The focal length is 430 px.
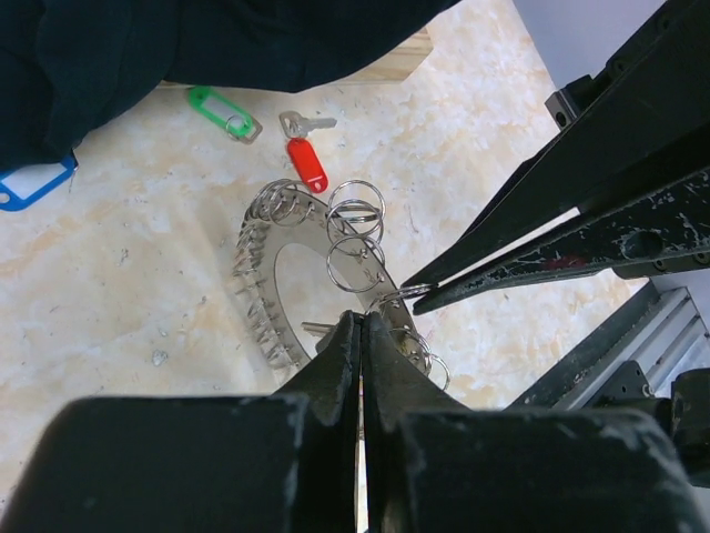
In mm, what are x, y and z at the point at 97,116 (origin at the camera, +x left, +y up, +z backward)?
(144, 83, -235)

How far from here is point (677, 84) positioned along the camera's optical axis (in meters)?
0.094

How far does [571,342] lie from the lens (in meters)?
0.464

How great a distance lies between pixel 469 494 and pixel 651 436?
1.5 cm

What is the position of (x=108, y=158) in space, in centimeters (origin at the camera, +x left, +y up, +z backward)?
(16.2, 7.0, -27.5)

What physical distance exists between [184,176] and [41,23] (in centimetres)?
11.4

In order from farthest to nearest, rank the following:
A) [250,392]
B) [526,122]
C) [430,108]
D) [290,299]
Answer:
[526,122] > [430,108] > [290,299] > [250,392]

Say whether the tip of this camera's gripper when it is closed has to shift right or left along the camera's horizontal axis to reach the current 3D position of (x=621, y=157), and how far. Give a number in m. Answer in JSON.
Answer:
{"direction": "right", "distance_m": 0.065}

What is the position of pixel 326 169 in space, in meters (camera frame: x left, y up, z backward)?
(0.028, 0.081, -0.360)

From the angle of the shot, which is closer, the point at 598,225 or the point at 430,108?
the point at 598,225

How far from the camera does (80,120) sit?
230 millimetres

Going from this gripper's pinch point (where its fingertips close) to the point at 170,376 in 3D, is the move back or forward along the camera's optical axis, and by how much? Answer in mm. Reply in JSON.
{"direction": "forward", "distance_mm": 110}

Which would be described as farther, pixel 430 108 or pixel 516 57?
pixel 516 57

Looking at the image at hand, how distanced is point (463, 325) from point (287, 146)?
21.6 cm

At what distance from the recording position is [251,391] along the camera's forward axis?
11.07 inches

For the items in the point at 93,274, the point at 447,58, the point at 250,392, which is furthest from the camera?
the point at 447,58

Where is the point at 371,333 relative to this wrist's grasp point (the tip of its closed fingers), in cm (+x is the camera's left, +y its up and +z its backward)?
(-0.2, 0.1, 2.8)

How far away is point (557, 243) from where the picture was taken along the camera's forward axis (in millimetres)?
127

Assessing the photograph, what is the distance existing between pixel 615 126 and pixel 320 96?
0.311m

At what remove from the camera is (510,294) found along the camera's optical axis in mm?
434

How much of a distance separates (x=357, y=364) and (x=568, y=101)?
5.30 inches

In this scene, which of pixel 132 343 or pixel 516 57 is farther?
pixel 516 57

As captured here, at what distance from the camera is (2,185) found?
0.789 ft

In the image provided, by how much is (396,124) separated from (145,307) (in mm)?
278

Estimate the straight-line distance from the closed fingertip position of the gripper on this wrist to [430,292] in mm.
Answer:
27

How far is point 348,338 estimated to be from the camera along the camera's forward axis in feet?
0.383

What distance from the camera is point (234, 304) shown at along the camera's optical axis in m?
0.291
